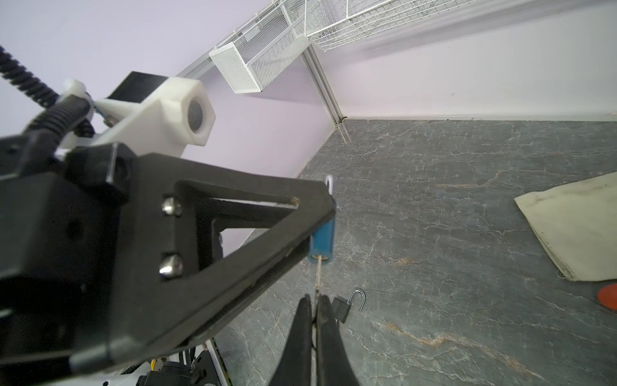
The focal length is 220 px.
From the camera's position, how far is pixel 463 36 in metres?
0.440

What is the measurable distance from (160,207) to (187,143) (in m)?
0.073

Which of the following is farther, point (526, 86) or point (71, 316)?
point (526, 86)

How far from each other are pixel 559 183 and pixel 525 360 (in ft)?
0.846

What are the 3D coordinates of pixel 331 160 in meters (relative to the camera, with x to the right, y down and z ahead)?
(0.062, -0.073, 0.681)

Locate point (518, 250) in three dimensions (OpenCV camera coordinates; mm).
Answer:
(299, 88, 313)

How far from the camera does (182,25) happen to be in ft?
1.645

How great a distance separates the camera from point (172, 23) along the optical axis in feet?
1.606

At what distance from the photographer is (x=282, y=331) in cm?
41.2

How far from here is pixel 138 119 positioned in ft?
0.372

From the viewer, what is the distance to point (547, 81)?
403mm

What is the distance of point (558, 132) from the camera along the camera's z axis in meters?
0.390

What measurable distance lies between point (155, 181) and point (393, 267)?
1.280 ft

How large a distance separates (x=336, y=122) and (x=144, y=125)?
30.06 inches

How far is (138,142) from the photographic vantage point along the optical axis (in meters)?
0.114

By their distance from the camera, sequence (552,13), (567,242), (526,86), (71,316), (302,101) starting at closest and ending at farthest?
(71,316), (567,242), (552,13), (526,86), (302,101)

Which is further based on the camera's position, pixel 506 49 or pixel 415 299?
pixel 506 49

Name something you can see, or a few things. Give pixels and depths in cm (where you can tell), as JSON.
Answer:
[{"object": "black padlock", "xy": [342, 309], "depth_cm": 37.9}, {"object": "thin key", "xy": [319, 277]}]
